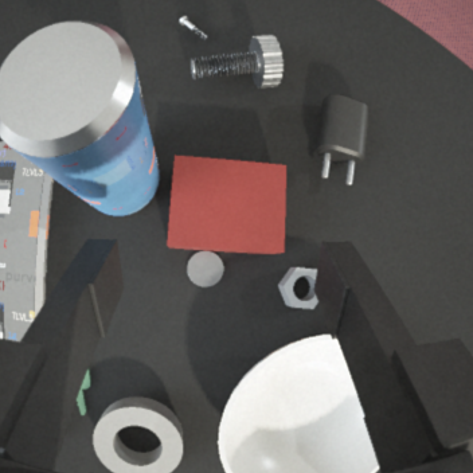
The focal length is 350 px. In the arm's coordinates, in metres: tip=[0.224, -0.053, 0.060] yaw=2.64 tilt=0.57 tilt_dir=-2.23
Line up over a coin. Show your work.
Coin: pixel (204, 269)
Going straight down, the gripper lands at: (204, 266)
Gap right in the image ≈ 0.000 m
Gap up in the image ≈ -0.002 m
Image right, in the arm's axes = (cos(yaw), sin(yaw)) = (cos(2.64), sin(2.64)) = (-0.877, 0.481)
Image up, in the arm's axes = (-sin(yaw), cos(yaw)) = (-0.481, -0.877)
Move = gap right · image right + gap up · image up = 0.000 · (-0.877, 0.481) + (-0.002) · (-0.481, -0.877) = (0.001, 0.002) m
New position = tip + move = (0.224, -0.053) + (0.001, 0.002) = (0.225, -0.051) m
Length of the move = √(0.001² + 0.002²) = 0.002 m
Lined up before the move (within 0.02 m)? 0.002 < 0.02, so yes
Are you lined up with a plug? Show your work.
Plug: pixel (341, 132)
Going straight down, the gripper lands at: (204, 266)
Gap right in the image ≈ 0.091 m
Gap up in the image ≈ 0.088 m
Image right, in the arm's axes = (cos(yaw), sin(yaw)) = (cos(2.64), sin(2.64)) = (-0.877, 0.481)
Image up, in the arm's axes = (-sin(yaw), cos(yaw)) = (-0.481, -0.877)
Move = gap right · image right + gap up · image up = 0.091 · (-0.877, 0.481) + 0.088 · (-0.481, -0.877) = (-0.122, -0.033) m
New position = tip + move = (0.224, -0.053) + (-0.122, -0.033) = (0.102, -0.086) m
Length of the move = √((-0.122)² + (-0.033)²) = 0.126 m
Lined up (within 0.02 m)? 0.126 ≥ 0.02, so no
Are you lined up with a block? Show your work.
Block: pixel (227, 206)
Going straight down, the gripper lands at: (204, 266)
Gap right in the image ≈ 0.012 m
Gap up in the image ≈ 0.035 m
Image right, in the arm's axes = (cos(yaw), sin(yaw)) = (cos(2.64), sin(2.64)) = (-0.877, 0.481)
Image up, in the arm's axes = (-sin(yaw), cos(yaw)) = (-0.481, -0.877)
Move = gap right · image right + gap up · image up = 0.012 · (-0.877, 0.481) + 0.035 · (-0.481, -0.877) = (-0.027, -0.025) m
New position = tip + move = (0.224, -0.053) + (-0.027, -0.025) = (0.197, -0.078) m
Length of the move = √((-0.027)² + (-0.025)²) = 0.037 m
Lined up (within 0.02 m)? 0.037 ≥ 0.02, so no
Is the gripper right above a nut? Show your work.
Nut: pixel (288, 282)
Going straight down, the gripper lands at: (204, 266)
Gap right in the image ≈ 0.053 m
Gap up in the image ≈ -0.011 m
Image right, in the arm's axes = (cos(yaw), sin(yaw)) = (cos(2.64), sin(2.64)) = (-0.877, 0.481)
Image up, in the arm's axes = (-sin(yaw), cos(yaw)) = (-0.481, -0.877)
Move = gap right · image right + gap up · image up = 0.053 · (-0.877, 0.481) + (-0.011) · (-0.481, -0.877) = (-0.041, 0.035) m
New position = tip + move = (0.224, -0.053) + (-0.041, 0.035) = (0.183, -0.018) m
Length of the move = √((-0.041)² + 0.035²) = 0.054 m
Lined up (within 0.02 m)? 0.054 ≥ 0.02, so no
